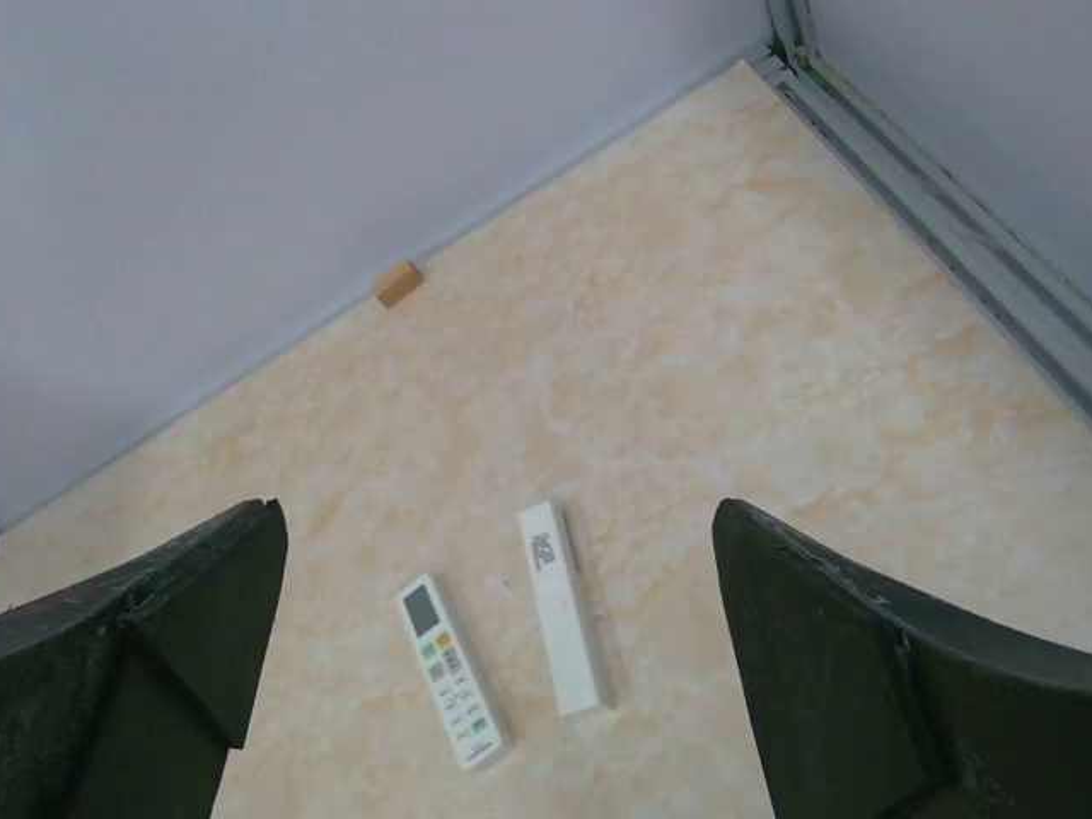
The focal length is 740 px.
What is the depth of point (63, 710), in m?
0.076
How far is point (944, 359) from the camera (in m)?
0.479
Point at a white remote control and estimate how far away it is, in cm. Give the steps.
Pixel: (464, 708)
Edges: (415, 582), (486, 763)
Size in the image = √((486 - 415)² + (763 - 582)²) = 194 px
Real size ≈ 15.2 cm
Distance from the camera = focal length · real size / size in the image = 740 · 15.2 / 194 = 58.0 cm
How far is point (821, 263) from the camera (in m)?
0.561
